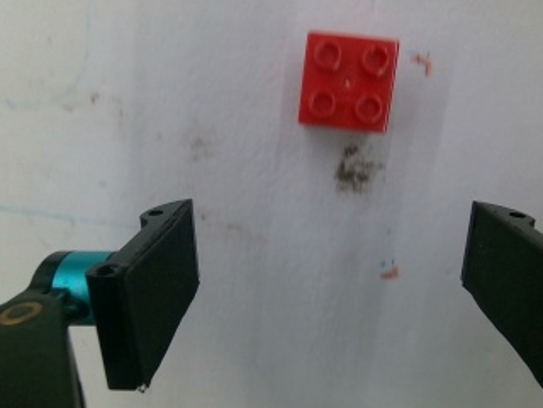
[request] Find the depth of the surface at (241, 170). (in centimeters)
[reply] Approximately 18.1 cm.
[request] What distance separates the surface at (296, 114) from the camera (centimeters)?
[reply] Approximately 17.3 cm.
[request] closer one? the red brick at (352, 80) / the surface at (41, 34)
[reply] The red brick at (352, 80).
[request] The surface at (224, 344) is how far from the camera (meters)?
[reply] Approximately 0.201 m.
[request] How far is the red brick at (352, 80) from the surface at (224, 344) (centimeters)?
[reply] Approximately 14.9 cm.
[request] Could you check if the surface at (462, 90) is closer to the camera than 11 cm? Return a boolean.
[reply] False
